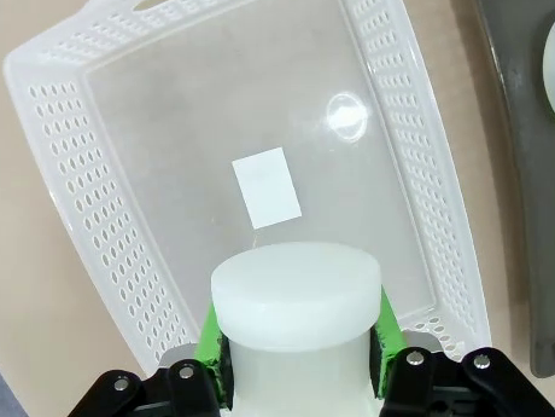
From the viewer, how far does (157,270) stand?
0.997 ft

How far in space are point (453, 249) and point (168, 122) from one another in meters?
0.198

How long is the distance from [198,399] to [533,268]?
306 mm

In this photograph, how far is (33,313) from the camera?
1.063 ft

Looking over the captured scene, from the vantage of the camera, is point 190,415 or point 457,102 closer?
point 190,415

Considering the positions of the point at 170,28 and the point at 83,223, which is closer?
the point at 83,223

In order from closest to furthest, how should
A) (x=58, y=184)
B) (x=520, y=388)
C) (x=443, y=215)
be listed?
(x=520, y=388), (x=58, y=184), (x=443, y=215)

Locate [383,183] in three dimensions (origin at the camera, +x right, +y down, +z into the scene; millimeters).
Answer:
(72, -17, 294)

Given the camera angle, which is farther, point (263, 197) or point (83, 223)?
point (263, 197)

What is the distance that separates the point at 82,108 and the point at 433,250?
0.257 m

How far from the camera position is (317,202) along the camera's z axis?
297 mm

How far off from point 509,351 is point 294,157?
26.1cm

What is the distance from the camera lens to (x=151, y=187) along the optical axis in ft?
0.956

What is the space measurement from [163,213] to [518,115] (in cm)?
26.4

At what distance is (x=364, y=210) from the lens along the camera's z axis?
300 millimetres

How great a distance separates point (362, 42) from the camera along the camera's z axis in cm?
26.2

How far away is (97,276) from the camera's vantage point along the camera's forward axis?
0.229 m

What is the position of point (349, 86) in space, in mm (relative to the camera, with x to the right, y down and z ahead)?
(47, -79, 275)

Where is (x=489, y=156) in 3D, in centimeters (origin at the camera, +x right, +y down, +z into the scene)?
(15.4, -3.7, 29.2)

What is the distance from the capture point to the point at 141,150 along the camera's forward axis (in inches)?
11.18

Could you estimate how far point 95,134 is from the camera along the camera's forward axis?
0.275 metres

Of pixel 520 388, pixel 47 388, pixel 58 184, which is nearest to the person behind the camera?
pixel 520 388
